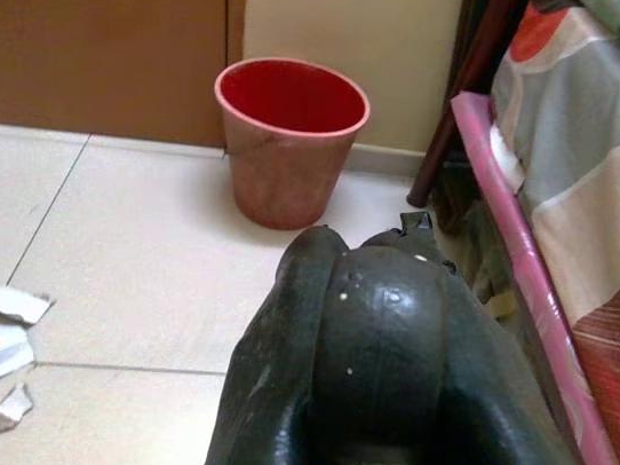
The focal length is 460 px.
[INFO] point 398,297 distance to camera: 6 cm
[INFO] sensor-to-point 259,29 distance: 96 cm
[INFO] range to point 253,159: 91 cm
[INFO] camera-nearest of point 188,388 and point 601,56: point 601,56
